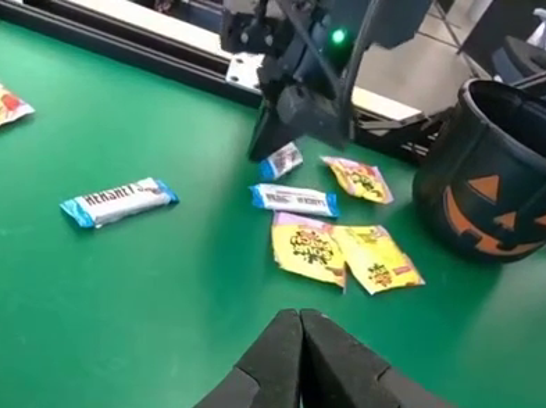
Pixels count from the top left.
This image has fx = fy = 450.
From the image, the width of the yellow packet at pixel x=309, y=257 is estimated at seven centimetres.
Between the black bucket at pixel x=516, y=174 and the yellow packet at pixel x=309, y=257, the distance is nineteen centimetres.
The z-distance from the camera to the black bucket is thirty-eight centimetres.
